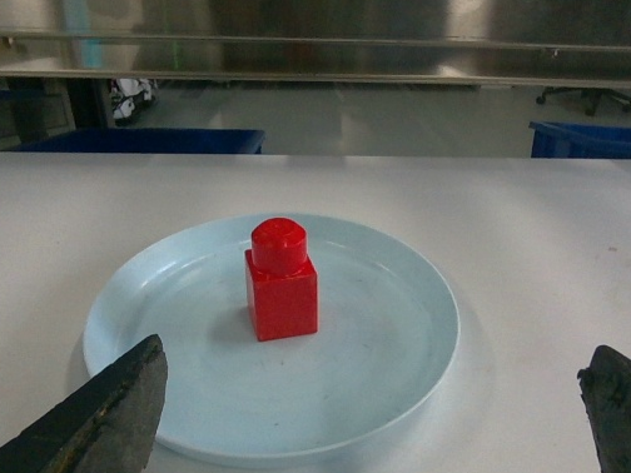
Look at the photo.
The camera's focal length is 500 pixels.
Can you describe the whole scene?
A light-coloured round plate sits on a white tabletop with a small red object standing on it, and two dark gripper fingers reach in from the lower corners. Behind it are blue containers at the left and right, with a shiny metallic surface across the top of the view. A grey floor is visible in the background.
Let me know the depth of the red plastic brick at column 282, row 282. Report lengths in metres.
0.242 m
Work out whether the surface at column 488, row 373 or the surface at column 364, row 249 is the more distant one.
The surface at column 364, row 249
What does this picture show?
A red block with a rounded knob on top stands on a pale blue plate on a white table, with dark gripper fingers at the edges.
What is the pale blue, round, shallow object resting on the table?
It is a plate.
